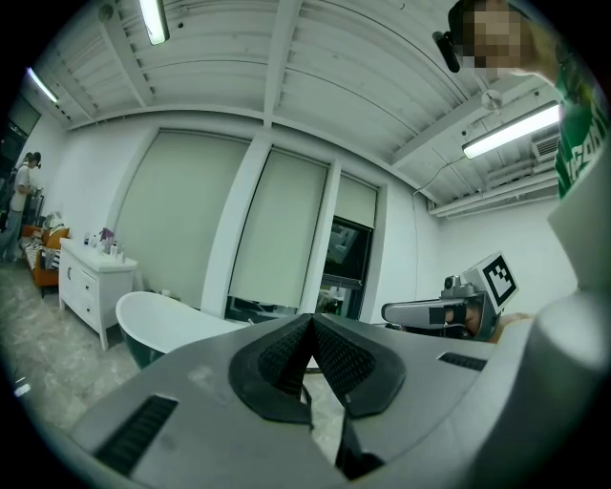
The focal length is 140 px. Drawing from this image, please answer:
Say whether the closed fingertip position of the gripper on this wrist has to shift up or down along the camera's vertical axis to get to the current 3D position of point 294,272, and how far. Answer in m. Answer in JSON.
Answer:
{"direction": "down", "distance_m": 0.265}

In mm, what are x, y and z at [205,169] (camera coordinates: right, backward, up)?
(-1207, -1387, 881)

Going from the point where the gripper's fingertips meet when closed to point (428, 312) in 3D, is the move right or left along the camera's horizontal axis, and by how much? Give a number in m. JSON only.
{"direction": "right", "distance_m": 0.135}

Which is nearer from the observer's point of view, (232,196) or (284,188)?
(232,196)

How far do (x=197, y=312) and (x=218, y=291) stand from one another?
27.4 centimetres

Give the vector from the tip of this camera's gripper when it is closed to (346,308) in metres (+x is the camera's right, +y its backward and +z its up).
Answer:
(0.523, -1.768, -0.854)

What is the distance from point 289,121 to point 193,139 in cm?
129.8

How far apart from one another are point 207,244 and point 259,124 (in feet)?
5.00

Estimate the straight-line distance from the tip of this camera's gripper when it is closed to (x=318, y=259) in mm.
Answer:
1379

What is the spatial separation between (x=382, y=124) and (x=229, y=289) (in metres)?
2.49

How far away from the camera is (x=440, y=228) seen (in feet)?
6.90

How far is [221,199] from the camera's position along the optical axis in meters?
1.42

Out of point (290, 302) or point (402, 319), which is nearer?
point (402, 319)

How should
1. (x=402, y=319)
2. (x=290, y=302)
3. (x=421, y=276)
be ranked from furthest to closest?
(x=421, y=276) → (x=290, y=302) → (x=402, y=319)

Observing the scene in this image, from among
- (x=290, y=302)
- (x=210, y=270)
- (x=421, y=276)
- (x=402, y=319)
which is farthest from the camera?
(x=421, y=276)

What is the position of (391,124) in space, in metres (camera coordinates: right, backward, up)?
(0.941, -1.207, 1.341)

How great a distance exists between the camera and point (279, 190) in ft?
5.30

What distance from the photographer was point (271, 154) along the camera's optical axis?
1629 millimetres

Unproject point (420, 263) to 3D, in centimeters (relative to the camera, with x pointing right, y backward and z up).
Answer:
(171.4, -186.7, -29.3)

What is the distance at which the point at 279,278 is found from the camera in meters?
1.52

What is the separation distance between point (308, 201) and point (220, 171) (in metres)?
1.12

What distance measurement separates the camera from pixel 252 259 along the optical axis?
4.825ft

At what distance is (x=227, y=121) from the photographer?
1.31 m

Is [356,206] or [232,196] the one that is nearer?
[232,196]

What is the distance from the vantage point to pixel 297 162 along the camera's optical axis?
1.71m

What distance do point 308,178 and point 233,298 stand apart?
168.0 cm

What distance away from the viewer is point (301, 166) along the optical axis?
5.627 ft
